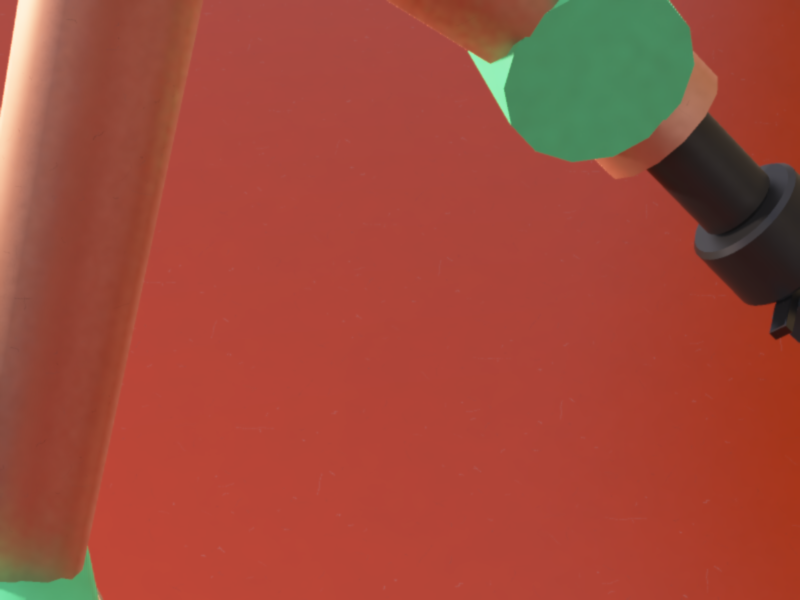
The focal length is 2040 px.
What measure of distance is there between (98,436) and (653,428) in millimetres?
1623

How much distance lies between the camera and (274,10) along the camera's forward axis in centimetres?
324.8

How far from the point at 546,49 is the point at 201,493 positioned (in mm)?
1501

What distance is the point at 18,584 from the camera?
0.913 meters

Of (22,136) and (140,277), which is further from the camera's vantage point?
(140,277)

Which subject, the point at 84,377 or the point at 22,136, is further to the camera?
the point at 84,377

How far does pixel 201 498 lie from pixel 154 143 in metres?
1.555

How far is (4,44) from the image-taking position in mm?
3140

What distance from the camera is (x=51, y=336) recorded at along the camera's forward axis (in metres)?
0.841

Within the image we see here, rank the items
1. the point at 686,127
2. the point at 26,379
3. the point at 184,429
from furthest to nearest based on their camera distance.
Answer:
the point at 184,429, the point at 686,127, the point at 26,379

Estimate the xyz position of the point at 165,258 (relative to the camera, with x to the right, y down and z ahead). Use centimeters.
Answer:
(-31.0, -5.5, 270.2)

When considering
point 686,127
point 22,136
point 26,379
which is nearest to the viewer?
point 22,136

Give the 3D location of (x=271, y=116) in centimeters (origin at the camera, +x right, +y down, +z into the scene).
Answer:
(-18.8, -26.9, 299.3)

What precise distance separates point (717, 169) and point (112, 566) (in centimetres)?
139.6

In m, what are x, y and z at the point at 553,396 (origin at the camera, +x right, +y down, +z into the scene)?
(0.187, 0.118, 2.493)

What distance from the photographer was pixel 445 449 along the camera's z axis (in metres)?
2.409

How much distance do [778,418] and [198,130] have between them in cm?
97.5

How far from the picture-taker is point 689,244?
2760mm

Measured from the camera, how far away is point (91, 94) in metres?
0.779

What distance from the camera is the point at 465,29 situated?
0.881 m

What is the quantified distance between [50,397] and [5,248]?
0.071 metres

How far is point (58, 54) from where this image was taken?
2.536 feet
